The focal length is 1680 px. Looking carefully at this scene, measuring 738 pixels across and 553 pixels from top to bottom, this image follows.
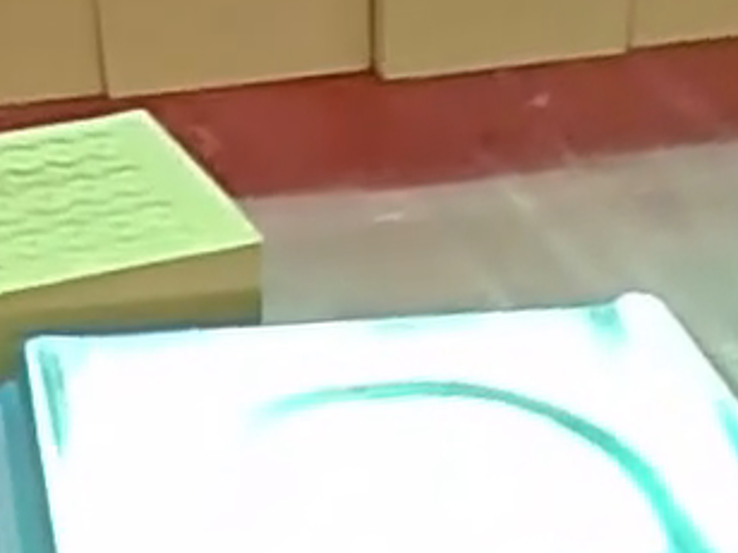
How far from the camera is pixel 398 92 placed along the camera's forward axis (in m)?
0.962

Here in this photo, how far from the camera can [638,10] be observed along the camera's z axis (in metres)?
1.041

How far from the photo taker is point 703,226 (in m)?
0.865

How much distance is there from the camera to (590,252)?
0.843 metres

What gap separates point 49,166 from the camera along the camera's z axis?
26.40 inches

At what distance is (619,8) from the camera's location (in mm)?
1034

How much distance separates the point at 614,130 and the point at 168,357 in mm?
491

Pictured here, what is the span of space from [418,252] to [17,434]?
1.103ft

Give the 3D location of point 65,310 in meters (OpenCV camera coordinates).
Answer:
(-0.111, 0.013, 0.610)

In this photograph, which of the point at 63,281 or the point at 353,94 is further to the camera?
the point at 353,94

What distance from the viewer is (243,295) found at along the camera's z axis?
2.130 feet

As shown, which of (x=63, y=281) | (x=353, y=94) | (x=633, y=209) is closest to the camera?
(x=63, y=281)

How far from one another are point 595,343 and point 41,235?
21.1 cm

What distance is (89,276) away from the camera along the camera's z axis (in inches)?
24.24

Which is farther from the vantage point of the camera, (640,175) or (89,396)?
(640,175)

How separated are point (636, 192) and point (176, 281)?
1.083ft

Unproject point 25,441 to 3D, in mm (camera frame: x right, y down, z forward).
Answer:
(-111, 54, 540)

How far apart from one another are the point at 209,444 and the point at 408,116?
45.4cm

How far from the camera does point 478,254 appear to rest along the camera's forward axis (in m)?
0.845

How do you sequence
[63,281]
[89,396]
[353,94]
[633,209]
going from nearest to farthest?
[89,396] → [63,281] → [633,209] → [353,94]

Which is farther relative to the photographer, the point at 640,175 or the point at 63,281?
the point at 640,175

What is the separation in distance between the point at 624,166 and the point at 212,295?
33.8 centimetres

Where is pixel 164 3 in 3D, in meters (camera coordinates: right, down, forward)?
(-0.117, -0.156, 0.951)
